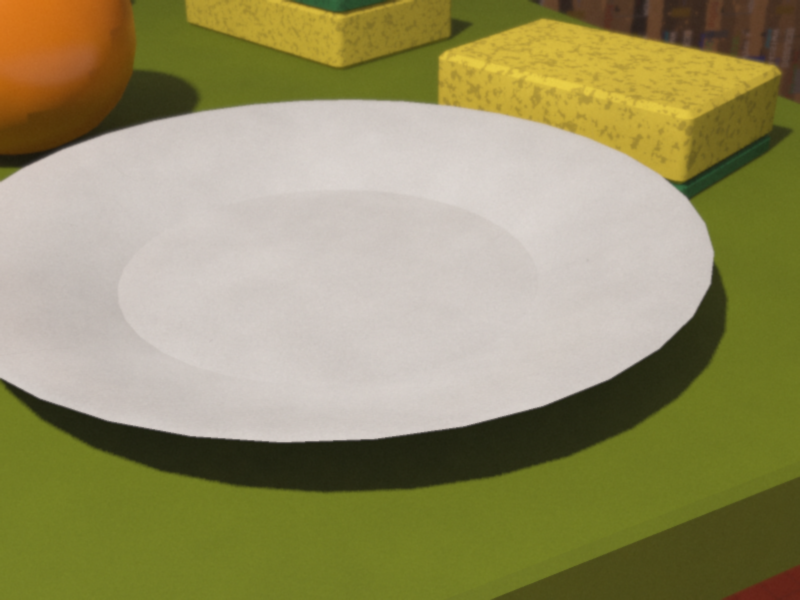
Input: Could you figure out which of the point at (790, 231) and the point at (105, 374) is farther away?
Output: point at (790, 231)
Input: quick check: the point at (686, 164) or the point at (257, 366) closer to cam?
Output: point at (257, 366)
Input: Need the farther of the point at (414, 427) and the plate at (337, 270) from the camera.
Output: plate at (337, 270)
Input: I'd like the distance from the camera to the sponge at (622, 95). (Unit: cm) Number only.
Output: 33.5
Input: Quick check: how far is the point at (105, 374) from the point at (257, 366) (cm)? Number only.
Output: 3.5
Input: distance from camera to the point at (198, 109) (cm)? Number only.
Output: 41.5
